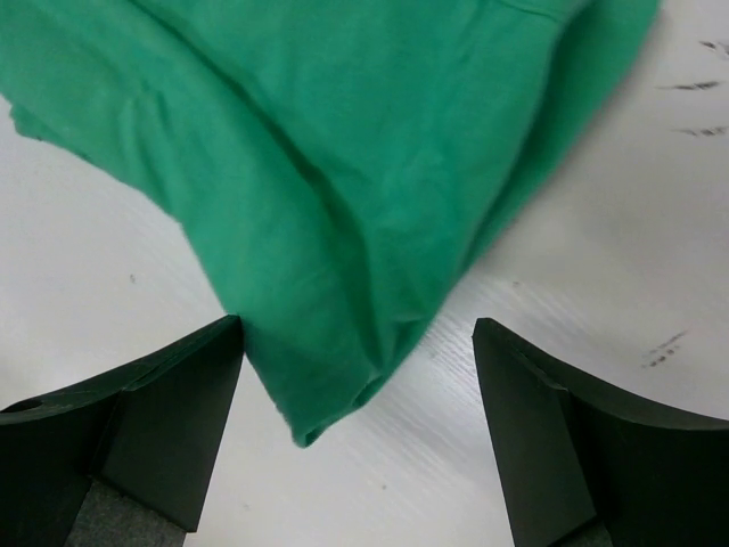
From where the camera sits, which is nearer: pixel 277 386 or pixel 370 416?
pixel 277 386

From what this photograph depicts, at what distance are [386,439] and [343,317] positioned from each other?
0.089 metres

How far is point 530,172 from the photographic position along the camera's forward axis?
0.139 m

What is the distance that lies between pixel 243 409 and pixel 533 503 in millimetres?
168

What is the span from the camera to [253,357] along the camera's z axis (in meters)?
0.151

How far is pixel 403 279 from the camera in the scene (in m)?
0.154

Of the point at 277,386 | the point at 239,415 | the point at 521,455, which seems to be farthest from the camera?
the point at 239,415

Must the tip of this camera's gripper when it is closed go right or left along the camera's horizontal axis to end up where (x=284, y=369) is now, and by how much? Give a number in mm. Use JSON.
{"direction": "left", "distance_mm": 24}

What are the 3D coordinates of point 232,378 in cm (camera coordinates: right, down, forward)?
(-4.4, 3.4, 13.9)

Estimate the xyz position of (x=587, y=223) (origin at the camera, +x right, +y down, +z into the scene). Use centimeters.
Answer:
(7.3, -1.6, 15.3)

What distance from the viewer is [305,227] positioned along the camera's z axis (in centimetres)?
14.9

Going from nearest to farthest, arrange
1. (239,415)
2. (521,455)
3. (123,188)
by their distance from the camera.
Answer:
(521,455) → (123,188) → (239,415)

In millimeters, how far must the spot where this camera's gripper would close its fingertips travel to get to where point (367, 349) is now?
9

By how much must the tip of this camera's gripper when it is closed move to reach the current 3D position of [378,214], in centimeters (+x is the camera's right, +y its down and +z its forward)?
(0.7, -3.9, 0.9)

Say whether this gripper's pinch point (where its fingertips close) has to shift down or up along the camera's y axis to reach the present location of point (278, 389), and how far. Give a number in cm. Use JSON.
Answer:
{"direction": "down", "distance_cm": 2.1}

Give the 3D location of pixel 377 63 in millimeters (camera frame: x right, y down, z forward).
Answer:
(1, -66, 143)

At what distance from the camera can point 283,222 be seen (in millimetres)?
148

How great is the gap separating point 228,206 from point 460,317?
0.317ft

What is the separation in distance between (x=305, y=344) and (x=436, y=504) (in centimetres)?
12.1

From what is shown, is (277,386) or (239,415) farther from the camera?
(239,415)

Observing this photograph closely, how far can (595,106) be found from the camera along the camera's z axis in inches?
5.08

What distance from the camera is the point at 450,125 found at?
0.136 m

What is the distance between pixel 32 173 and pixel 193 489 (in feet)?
0.622

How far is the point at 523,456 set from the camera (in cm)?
10.1

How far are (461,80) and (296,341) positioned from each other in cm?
9.6

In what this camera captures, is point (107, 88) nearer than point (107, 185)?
Yes

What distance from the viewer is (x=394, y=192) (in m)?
0.155
